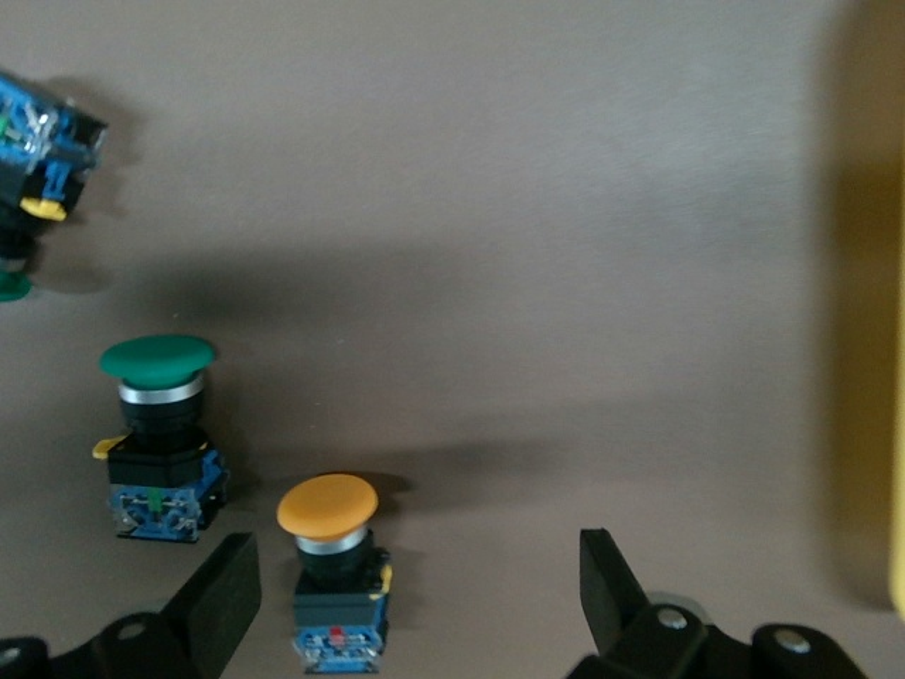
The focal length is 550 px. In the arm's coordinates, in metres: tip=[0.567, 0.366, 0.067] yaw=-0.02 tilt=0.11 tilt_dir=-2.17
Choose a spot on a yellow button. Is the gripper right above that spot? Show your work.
Yellow button: pixel (325, 508)
Where the gripper would land: (439, 447)
Offset right in the picture ≈ -0.044 m
Offset up in the picture ≈ -0.017 m
Picture right, in the arm's axes = (cos(yaw), sin(yaw)) = (cos(-0.02), sin(-0.02)) = (1.000, -0.020)
Picture up, in the arm's axes = (-sin(yaw), cos(yaw)) = (0.020, 1.000)
Move = offset right × picture right + offset up × picture up = -0.044 × (1.000, -0.020) + (-0.017) × (0.020, 1.000) = (-0.044, -0.016) m
New position = tip + move = (0.567, 0.366) + (-0.044, -0.016) = (0.523, 0.350) m
Distance to move = √((-0.044)² + (-0.016)²) = 0.047 m
Lined up (within 0.02 m)? 0.047 ≥ 0.02, so no
